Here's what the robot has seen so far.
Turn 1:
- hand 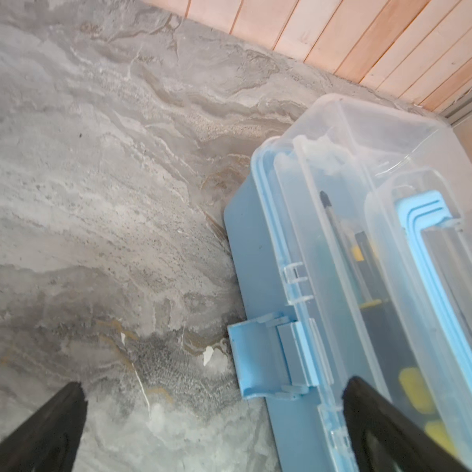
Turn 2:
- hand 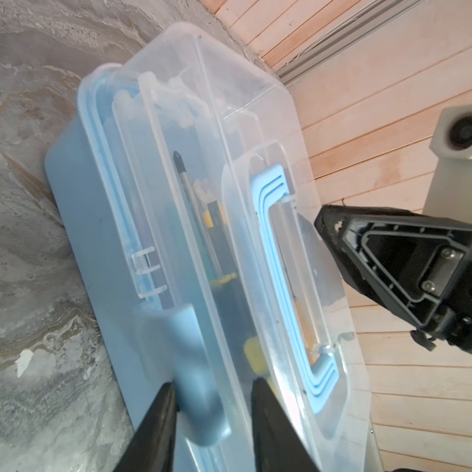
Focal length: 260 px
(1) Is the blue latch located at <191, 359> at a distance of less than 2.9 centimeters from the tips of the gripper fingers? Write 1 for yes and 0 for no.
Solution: 1
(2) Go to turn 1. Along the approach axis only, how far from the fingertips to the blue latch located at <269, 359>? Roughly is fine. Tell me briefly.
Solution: Estimated 6 centimeters.
